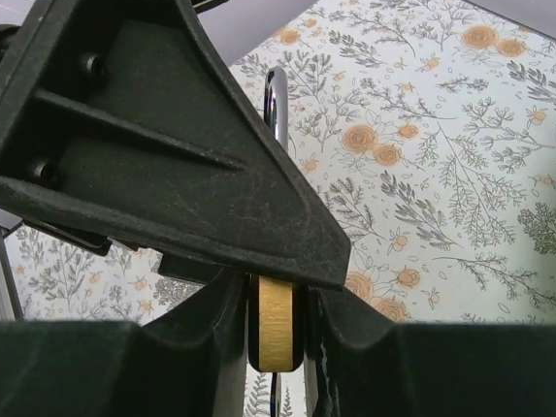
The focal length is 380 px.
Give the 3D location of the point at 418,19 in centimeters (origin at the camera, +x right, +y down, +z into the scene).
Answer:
(19.0, -25.5, 51.0)

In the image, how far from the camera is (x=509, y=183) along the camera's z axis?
1.231 feet

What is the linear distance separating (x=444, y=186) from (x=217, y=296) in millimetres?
355

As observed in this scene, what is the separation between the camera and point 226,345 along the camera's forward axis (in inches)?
3.23

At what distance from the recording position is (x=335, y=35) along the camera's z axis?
1.779 feet

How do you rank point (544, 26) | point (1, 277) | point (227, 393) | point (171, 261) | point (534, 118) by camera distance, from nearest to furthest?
1. point (227, 393)
2. point (171, 261)
3. point (534, 118)
4. point (544, 26)
5. point (1, 277)

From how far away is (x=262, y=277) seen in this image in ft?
0.33

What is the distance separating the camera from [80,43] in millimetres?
93

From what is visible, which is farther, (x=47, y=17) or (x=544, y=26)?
(x=544, y=26)

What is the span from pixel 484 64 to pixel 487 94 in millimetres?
47

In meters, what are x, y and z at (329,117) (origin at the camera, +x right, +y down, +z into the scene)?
(0.064, -0.114, 0.478)

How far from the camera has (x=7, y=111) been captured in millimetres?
81

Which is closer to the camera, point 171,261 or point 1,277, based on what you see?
point 171,261

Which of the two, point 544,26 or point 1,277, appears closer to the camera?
point 544,26

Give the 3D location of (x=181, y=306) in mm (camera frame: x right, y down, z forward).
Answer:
(-23, 23, 90)

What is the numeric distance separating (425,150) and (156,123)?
37.7cm

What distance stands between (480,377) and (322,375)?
58 millimetres

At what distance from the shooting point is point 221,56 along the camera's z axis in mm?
606

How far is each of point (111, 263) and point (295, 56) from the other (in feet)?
1.23

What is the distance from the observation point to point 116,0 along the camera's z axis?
10.1 centimetres

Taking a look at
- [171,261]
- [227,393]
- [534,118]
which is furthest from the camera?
[534,118]

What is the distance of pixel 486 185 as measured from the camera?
0.38 meters

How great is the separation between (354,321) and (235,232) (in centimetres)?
3.3
